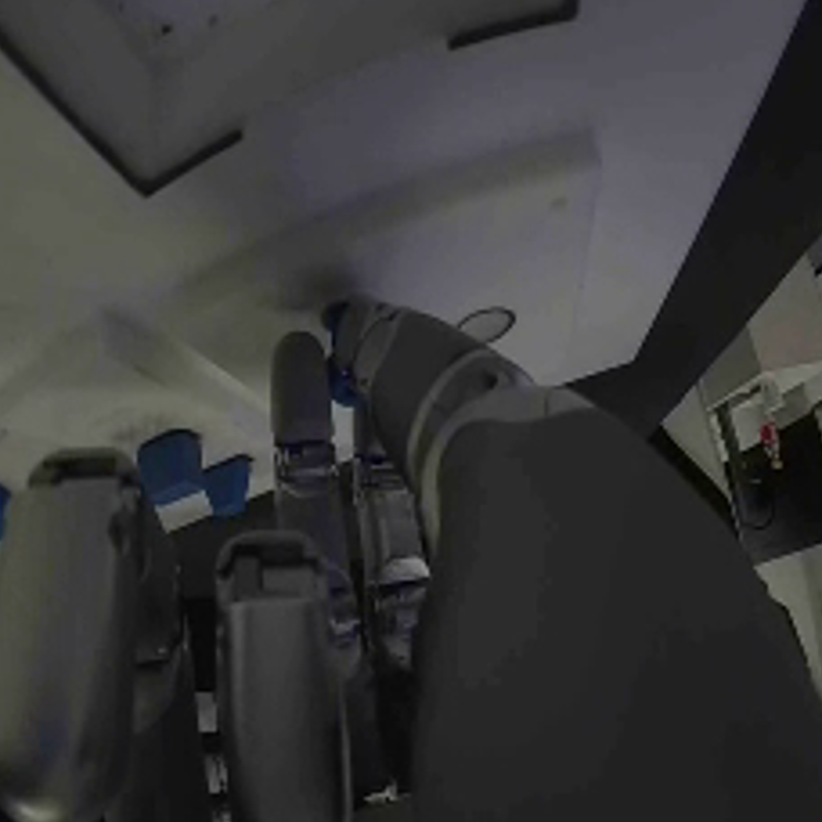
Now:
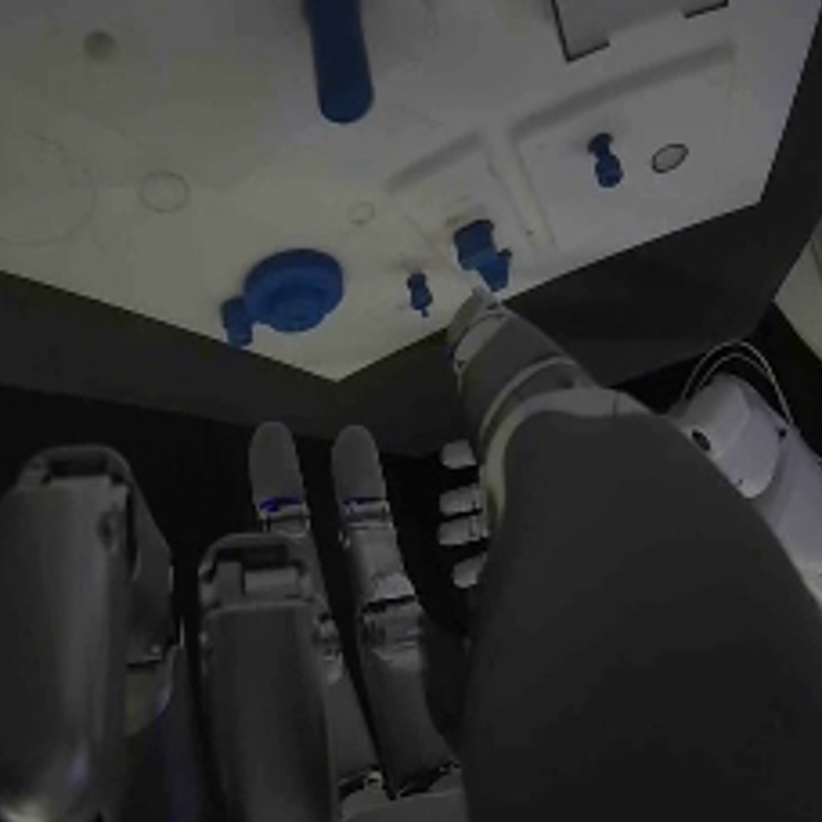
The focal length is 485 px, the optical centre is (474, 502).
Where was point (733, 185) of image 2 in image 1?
[596, 346]
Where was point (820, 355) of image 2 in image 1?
[691, 457]
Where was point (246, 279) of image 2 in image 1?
out of view
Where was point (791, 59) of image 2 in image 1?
[707, 167]
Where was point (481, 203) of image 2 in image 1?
[166, 413]
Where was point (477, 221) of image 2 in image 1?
[172, 434]
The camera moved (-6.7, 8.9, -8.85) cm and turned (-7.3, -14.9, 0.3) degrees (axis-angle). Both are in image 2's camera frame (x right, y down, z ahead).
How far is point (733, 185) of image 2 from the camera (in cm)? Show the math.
In image 1: (596, 346)
Lens distortion: too large to triangulate
Depth by eye ≈ 27.9 cm
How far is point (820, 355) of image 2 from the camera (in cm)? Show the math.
In image 1: (691, 457)
Lens distortion: too large to triangulate
Depth by eye ≈ 130.3 cm
